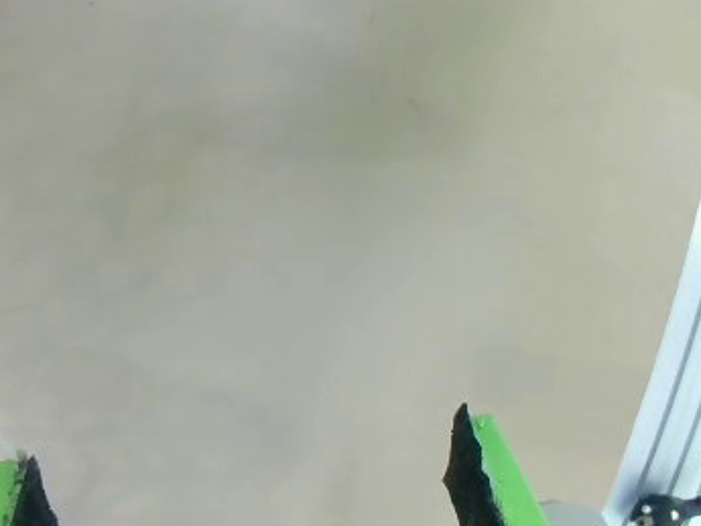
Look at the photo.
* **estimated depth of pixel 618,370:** 29.2 cm
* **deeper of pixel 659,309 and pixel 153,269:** pixel 659,309
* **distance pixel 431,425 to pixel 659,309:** 11.0 cm
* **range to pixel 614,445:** 29.6 cm
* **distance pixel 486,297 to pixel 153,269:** 12.3 cm
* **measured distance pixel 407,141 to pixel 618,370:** 13.0 cm
